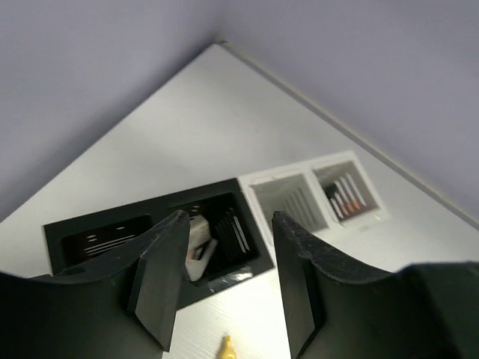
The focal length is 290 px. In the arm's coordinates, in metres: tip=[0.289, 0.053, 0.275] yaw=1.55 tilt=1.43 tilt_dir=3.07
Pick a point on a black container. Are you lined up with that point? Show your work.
Black container: pixel (77, 239)
Going straight down, the gripper lands at: (167, 297)
Gap right in the image ≈ -0.096 m
Gap up in the image ≈ 0.026 m
Image right, in the arm's axes = (cos(yaw), sin(yaw)) = (cos(1.55), sin(1.55)) = (0.021, 1.000)
Image up, in the arm's axes = (-sin(yaw), cos(yaw)) = (-1.000, 0.021)
Move = gap right × image right + gap up × image up = -0.096 × (0.021, 1.000) + 0.026 × (-1.000, 0.021) = (-0.028, -0.095) m
Target = tip + move = (0.289, 0.053) + (-0.028, -0.095) = (0.261, -0.042) m
Length of the move = √((-0.028)² + (-0.095)²) = 0.099 m
Lined up (within 0.02 m)? 0.099 ≥ 0.02, so no
